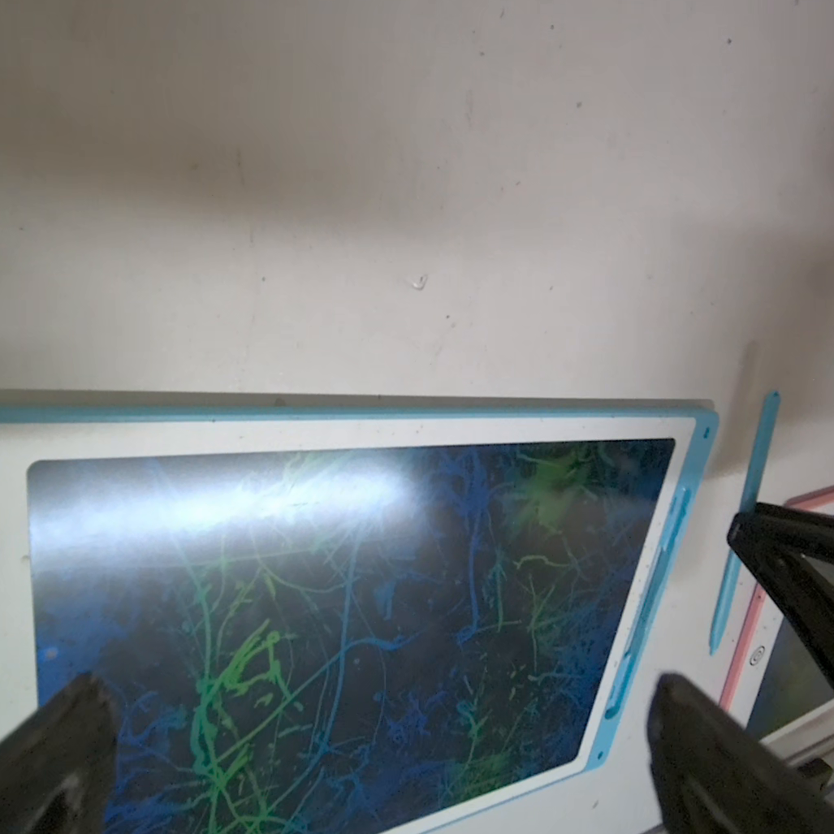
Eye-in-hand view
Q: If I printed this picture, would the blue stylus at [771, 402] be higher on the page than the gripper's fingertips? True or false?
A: True.
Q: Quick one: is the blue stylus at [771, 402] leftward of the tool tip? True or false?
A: false
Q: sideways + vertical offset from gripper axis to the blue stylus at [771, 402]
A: It's 7.3 inches to the right and 1.2 inches down.
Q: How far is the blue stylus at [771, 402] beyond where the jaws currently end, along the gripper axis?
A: Something like 6.6 inches.
